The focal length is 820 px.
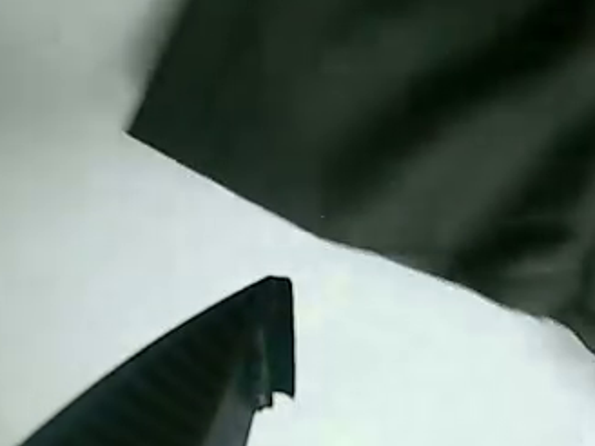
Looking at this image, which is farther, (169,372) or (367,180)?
(367,180)

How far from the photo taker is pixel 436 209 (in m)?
0.177

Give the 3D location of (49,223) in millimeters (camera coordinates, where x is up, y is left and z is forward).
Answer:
(0, 51, 171)

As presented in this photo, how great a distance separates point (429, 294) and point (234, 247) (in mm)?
45

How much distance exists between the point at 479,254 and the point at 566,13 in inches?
2.16

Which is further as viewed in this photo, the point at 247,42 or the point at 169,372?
the point at 247,42

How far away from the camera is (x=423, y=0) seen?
0.536ft

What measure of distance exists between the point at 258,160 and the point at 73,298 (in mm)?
49

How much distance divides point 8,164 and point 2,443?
0.062m

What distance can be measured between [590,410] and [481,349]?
1.30 inches

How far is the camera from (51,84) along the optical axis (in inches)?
6.41

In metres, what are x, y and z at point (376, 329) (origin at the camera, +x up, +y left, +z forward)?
(-0.024, -0.018, 0.186)

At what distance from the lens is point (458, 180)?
0.174 meters

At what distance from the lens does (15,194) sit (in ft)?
0.553

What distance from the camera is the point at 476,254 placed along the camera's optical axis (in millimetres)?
181

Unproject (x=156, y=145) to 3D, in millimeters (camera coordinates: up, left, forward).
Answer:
(16, 29, 169)

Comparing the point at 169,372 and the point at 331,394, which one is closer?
the point at 169,372

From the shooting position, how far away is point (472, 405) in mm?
193

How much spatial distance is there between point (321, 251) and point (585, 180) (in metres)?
0.060

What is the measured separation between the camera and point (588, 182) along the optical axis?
17.6cm

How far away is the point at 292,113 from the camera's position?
0.552ft
